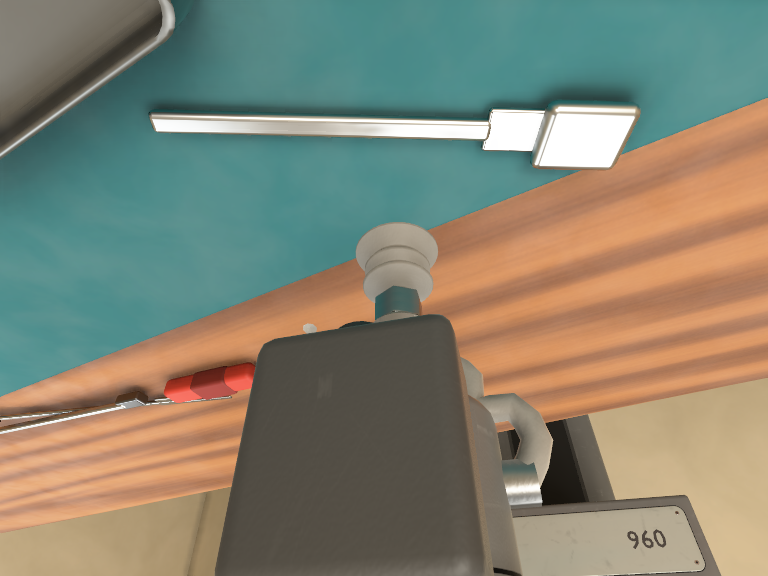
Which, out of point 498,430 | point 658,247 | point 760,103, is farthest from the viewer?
point 498,430

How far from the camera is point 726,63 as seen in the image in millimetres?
157

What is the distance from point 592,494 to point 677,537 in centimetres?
31.7

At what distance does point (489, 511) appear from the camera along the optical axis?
7.4cm

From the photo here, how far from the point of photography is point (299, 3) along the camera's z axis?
0.464 feet

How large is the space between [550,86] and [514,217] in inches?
2.67

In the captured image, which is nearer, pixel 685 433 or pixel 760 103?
pixel 760 103

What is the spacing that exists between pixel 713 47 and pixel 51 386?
444 mm

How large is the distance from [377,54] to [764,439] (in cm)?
204.3

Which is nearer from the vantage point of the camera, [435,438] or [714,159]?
[435,438]

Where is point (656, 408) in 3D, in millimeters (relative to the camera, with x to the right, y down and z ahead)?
(1091, 483, 1782)

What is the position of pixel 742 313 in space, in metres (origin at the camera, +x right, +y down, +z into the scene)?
(0.226, 0.016, 0.280)

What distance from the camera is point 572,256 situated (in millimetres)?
239

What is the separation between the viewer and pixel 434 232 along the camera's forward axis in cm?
22.5

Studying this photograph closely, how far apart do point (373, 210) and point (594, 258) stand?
0.12 m

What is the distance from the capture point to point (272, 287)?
9.72 inches

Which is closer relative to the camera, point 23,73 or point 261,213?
point 23,73

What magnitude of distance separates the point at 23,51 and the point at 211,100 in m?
0.06

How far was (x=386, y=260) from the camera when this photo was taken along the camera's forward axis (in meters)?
0.12

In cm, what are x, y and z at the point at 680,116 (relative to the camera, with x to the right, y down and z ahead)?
(11.5, -6.6, 17.2)

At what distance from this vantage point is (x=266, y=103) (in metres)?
0.17

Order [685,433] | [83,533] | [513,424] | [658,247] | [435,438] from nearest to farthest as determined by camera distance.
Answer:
[435,438], [513,424], [658,247], [685,433], [83,533]

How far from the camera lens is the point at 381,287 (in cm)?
12.3
